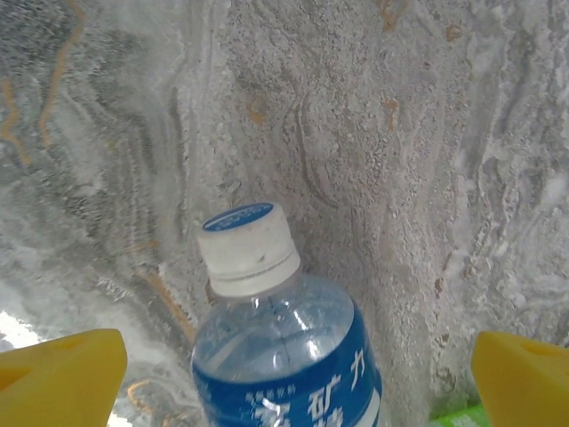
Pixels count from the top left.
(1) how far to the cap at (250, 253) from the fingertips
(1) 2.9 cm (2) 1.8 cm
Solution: 1
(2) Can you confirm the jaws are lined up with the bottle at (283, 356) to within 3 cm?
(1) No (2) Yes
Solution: 2
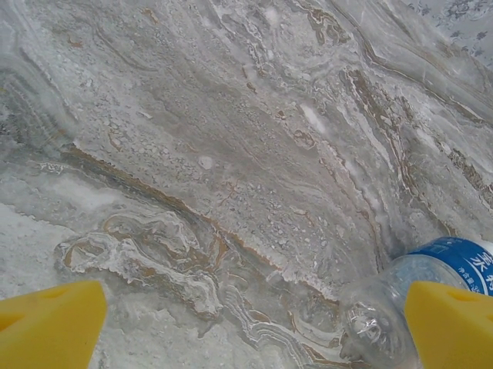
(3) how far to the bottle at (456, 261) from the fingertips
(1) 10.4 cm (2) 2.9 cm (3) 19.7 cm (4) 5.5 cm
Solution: 3
